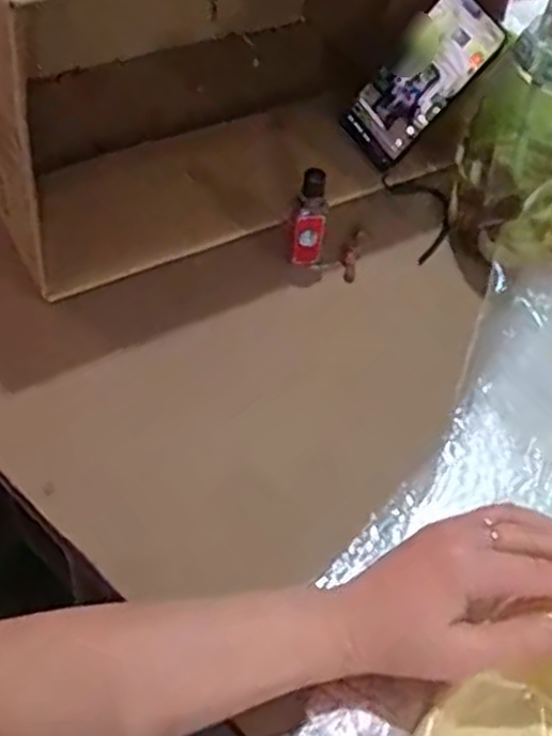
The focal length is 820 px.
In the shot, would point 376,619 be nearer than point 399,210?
Yes

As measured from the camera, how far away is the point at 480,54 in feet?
2.102

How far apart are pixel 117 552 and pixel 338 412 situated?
0.630 feet

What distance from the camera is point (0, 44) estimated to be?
46.8 centimetres

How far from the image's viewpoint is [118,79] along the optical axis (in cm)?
82.0

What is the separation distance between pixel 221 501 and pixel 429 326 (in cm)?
21.4

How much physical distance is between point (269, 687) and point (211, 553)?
18.7 cm

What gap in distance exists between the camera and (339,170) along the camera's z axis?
0.724 metres

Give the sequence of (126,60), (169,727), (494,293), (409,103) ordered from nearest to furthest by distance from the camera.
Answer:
(169,727) → (494,293) → (409,103) → (126,60)

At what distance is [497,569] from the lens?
444mm

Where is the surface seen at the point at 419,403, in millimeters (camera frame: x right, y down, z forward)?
(114, 27, 656)

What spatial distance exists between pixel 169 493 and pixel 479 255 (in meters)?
0.321

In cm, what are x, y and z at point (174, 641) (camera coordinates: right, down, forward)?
(-5.0, 13.5, 43.2)

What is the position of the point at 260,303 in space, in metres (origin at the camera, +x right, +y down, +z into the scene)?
(-0.012, -0.052, 0.641)

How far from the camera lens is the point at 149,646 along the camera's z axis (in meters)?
0.427

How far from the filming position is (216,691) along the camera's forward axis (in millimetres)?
439

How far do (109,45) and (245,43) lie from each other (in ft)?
0.487

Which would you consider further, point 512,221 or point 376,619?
point 512,221

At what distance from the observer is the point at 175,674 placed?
43.0 centimetres

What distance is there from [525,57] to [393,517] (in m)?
0.329

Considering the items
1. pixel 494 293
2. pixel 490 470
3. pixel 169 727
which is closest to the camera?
pixel 169 727

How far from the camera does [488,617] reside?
43.8cm

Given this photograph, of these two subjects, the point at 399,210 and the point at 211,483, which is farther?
the point at 399,210
